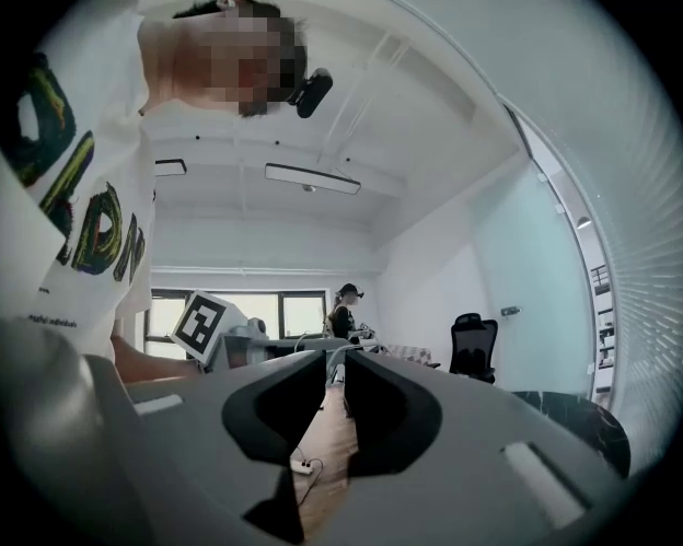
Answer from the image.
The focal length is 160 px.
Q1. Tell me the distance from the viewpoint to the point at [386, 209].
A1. About 3368 mm

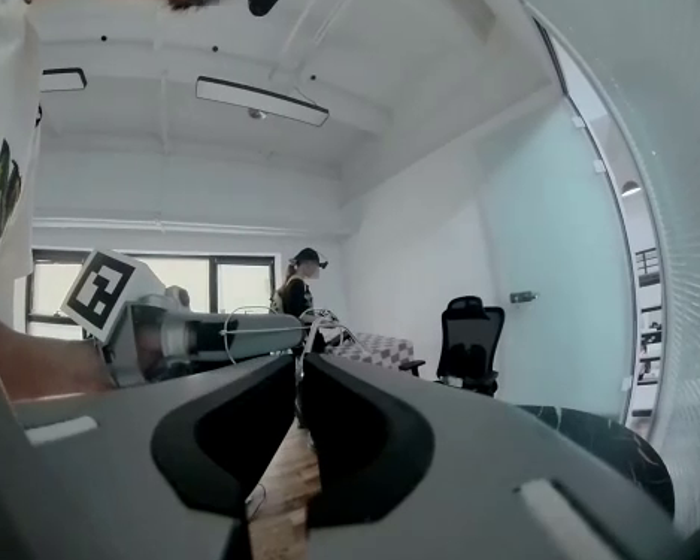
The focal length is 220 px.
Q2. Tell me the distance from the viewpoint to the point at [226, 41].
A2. About 1158 mm

